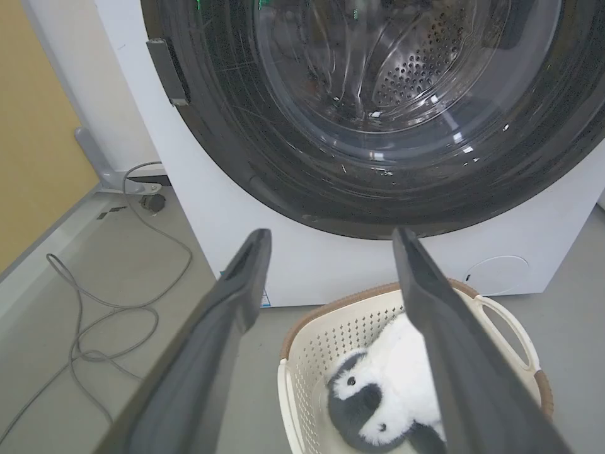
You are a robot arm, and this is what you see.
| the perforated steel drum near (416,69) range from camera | 352 millimeters |
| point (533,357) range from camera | 335 millimeters |
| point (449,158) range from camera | 365 millimeters |
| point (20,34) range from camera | 770 millimeters |
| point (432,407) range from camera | 385 millimeters |
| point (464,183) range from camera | 361 millimeters |
